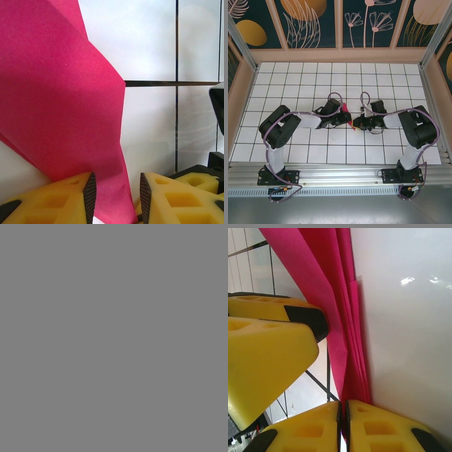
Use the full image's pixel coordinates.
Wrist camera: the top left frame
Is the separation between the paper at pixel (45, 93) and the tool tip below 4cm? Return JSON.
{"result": false}
